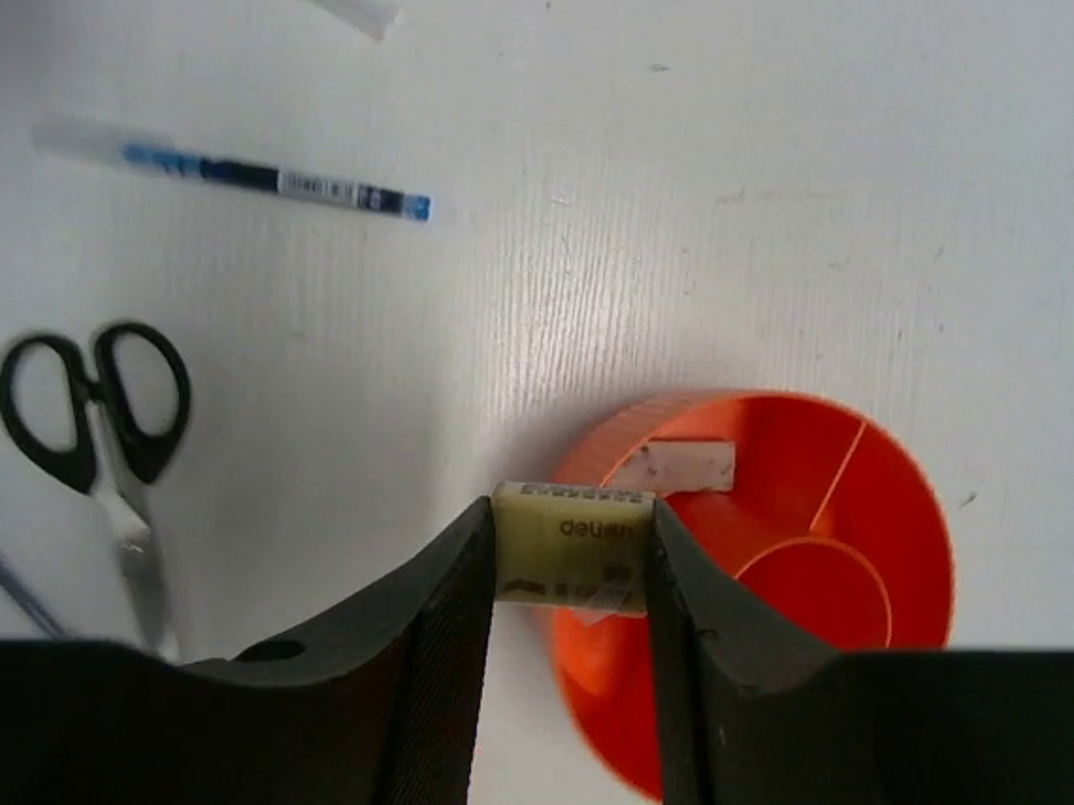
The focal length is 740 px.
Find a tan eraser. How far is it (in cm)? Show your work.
Position in the image: (571, 543)
Edges: (563, 603), (574, 487)
Size in the image = √((574 - 563)² + (603 - 487)²) = 117 px
True size ≈ 2.3 cm
Distance from the camera = focal length × true size / size in the image = 740 × 2.3 / 117 = 14.5 cm
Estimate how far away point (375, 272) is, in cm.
30.1
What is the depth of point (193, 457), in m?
0.290
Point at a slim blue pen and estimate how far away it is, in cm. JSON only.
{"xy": [119, 147], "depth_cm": 27.5}
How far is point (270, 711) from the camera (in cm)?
4.8
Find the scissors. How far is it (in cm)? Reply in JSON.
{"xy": [140, 455], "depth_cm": 28.1}
